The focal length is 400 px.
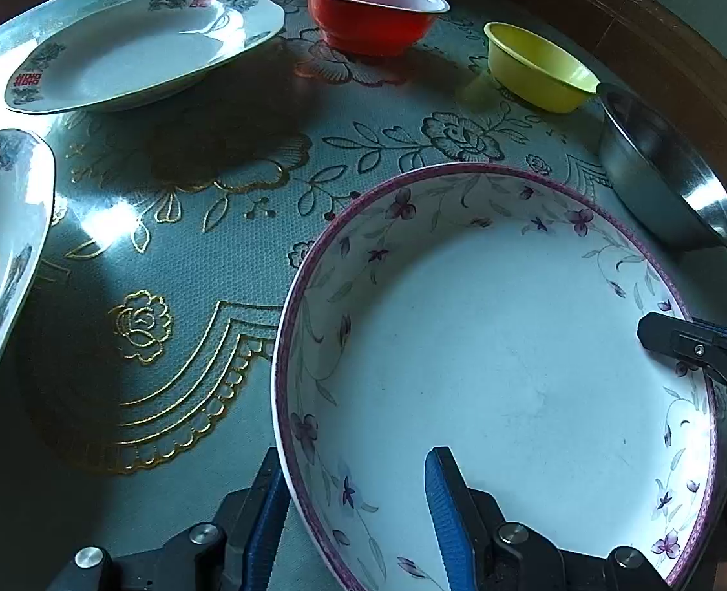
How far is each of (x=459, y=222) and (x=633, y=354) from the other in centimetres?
11.4

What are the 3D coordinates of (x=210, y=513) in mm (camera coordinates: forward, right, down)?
(112, -52, 71)

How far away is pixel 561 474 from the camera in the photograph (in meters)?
0.140

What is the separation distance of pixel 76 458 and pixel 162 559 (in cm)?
8.3

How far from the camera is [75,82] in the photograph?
206 mm

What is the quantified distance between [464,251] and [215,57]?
213 millimetres

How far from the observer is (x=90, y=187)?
0.169 metres

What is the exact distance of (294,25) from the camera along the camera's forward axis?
0.969ft

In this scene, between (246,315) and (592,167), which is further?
(592,167)

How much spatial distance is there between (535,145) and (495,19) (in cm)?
33.3

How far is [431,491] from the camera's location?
106 mm

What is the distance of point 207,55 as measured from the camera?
0.230 meters

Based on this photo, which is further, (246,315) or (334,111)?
(334,111)

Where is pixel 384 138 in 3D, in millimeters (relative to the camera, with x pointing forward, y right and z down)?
(224, 13, -93)

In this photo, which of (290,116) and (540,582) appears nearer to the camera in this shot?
(540,582)

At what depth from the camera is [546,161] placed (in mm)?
255

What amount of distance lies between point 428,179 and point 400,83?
5.51 inches

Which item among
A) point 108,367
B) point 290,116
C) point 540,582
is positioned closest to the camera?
point 540,582

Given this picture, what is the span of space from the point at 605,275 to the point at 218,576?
217mm

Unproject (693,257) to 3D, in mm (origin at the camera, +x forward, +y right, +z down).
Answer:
(263, 288, -46)

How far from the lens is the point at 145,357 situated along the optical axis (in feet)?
0.441

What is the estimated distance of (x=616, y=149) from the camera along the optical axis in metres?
0.231

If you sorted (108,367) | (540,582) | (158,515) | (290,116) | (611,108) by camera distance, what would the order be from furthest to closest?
(611,108), (290,116), (108,367), (158,515), (540,582)
